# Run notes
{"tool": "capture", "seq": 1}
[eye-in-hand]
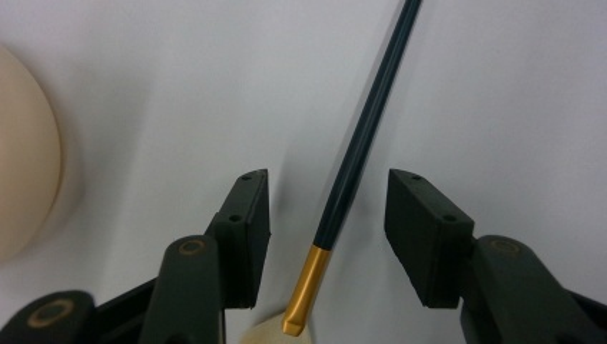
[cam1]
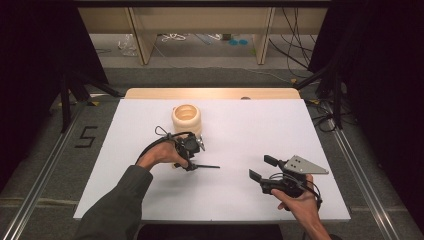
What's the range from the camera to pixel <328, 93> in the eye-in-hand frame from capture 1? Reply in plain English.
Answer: About 11.5 centimeters.
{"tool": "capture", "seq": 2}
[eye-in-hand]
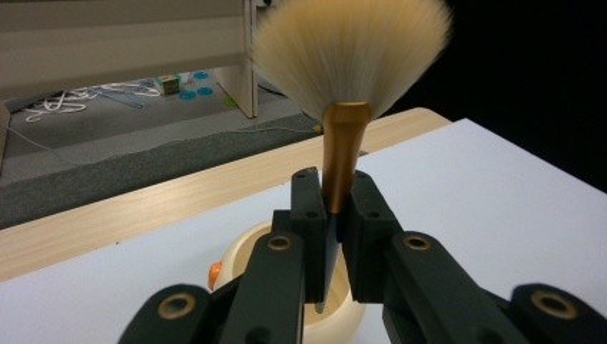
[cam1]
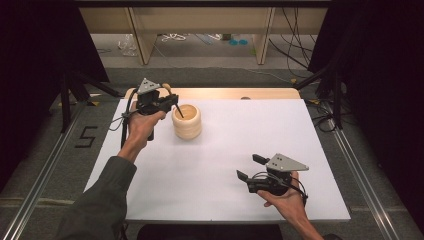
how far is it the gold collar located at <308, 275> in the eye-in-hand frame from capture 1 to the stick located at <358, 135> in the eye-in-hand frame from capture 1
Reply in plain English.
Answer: 5.5 centimeters
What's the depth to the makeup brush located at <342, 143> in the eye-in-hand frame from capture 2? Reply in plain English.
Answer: Estimated at 8.5 centimeters.
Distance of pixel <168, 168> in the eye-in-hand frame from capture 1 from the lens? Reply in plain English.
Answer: Approximately 12.2 centimeters.
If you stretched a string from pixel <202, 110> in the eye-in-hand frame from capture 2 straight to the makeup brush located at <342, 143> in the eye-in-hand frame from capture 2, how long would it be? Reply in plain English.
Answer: approx 186.6 centimeters
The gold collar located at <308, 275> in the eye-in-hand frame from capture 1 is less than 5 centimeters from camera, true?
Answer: No.
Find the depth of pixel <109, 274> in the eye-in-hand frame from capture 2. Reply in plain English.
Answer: It's about 29.5 centimeters away.
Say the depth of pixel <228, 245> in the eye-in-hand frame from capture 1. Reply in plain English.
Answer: I'd say 6.9 centimeters.
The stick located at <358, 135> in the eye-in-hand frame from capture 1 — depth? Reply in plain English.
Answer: 11.3 centimeters.
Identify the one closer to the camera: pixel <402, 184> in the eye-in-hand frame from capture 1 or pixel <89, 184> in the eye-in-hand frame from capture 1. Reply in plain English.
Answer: Pixel <402, 184> in the eye-in-hand frame from capture 1 is closest.
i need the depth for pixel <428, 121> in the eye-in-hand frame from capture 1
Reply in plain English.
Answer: I'd say 11.3 centimeters.
